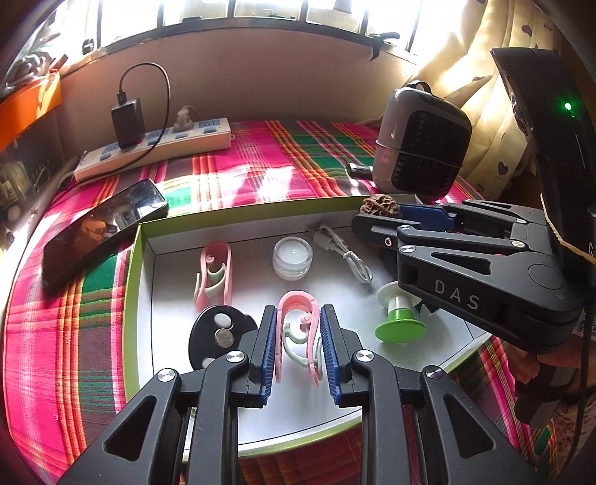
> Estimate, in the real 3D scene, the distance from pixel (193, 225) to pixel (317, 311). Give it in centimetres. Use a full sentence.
Going straight from pixel (193, 225) to pixel (317, 311) covers 10.6 centimetres.
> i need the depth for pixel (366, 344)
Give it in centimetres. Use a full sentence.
The range from the camera to pixel (366, 344) is 13.8 centimetres.
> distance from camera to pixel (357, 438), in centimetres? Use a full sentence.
Pixel (357, 438) is at a depth of 9.9 centimetres.
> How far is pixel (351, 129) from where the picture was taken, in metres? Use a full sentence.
The depth of pixel (351, 129) is 0.409 metres.
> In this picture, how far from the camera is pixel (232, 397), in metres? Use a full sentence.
The z-distance from the camera to pixel (232, 397) is 0.064 metres.
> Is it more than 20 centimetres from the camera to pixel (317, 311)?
Nope.
